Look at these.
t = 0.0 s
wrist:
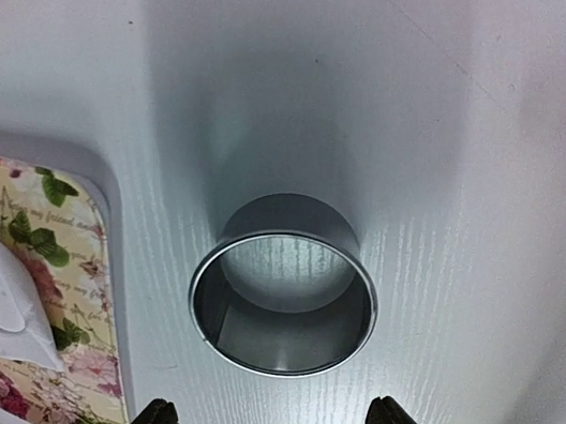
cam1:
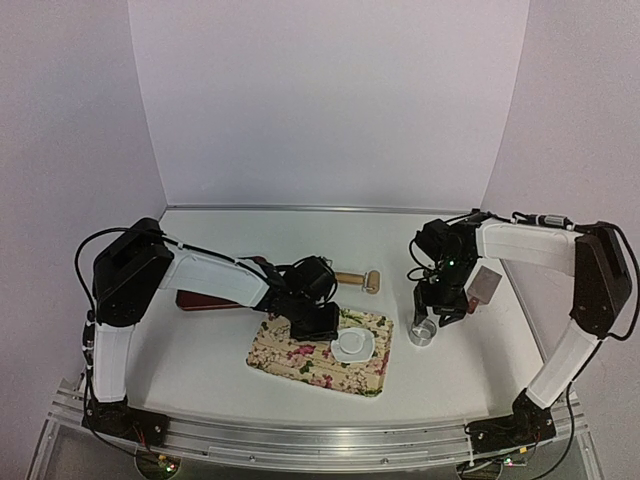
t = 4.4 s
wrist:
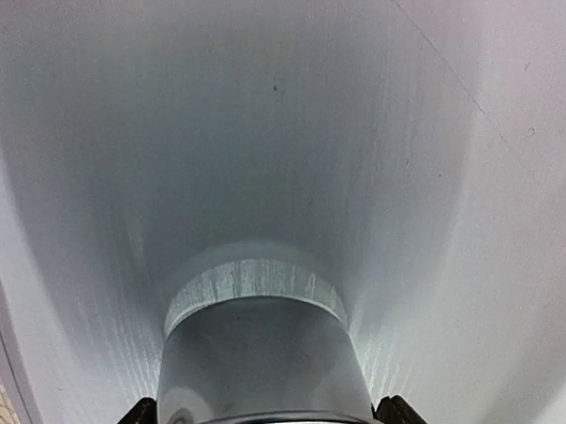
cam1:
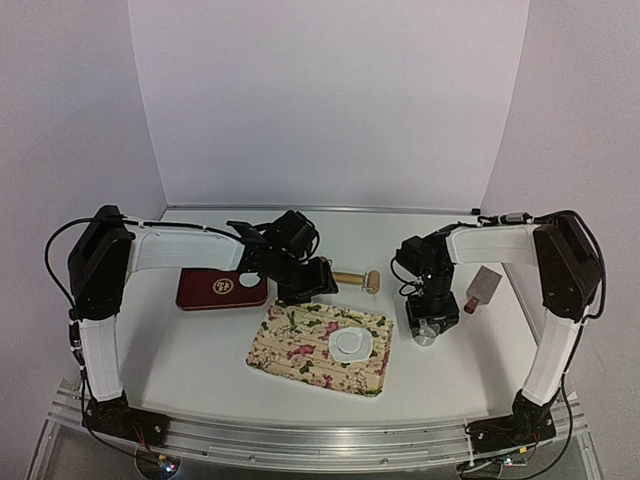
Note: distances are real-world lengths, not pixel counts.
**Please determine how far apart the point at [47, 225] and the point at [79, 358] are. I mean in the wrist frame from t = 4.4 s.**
Approximately 4.8 centimetres.

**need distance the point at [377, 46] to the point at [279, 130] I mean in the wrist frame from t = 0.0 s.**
Approximately 4.4 centimetres.

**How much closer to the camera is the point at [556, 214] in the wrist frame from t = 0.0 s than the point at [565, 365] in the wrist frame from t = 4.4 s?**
2.4 centimetres.

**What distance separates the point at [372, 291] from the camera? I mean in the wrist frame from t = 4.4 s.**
Approximately 10.0 centimetres.

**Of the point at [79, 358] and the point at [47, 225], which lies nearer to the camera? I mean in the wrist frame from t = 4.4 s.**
The point at [47, 225].

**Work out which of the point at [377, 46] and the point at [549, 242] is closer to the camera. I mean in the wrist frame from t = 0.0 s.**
The point at [377, 46].

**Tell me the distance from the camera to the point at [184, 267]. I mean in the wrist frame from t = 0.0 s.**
Approximately 14.9 centimetres.

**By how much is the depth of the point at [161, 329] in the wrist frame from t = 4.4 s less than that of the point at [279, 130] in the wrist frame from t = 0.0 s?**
2.7 centimetres.

